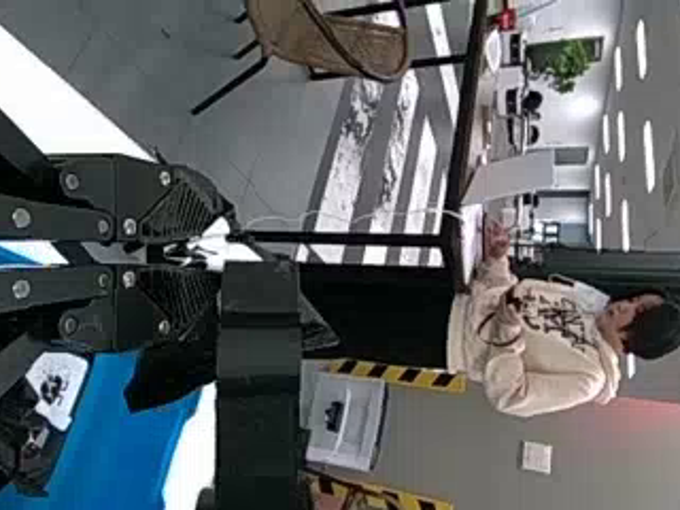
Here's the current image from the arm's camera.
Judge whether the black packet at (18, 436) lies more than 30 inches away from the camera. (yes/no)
No
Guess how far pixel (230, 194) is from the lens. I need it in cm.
The camera is 186.8 centimetres from pixel (230, 194).
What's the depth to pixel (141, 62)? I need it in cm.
It's roughly 145.8 centimetres from the lens.
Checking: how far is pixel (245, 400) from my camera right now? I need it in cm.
I'd estimate 13.8 centimetres.
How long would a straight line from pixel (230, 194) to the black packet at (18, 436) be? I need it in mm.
Estimated: 1552 millimetres.
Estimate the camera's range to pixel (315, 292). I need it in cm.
The camera is 184.7 centimetres from pixel (315, 292).
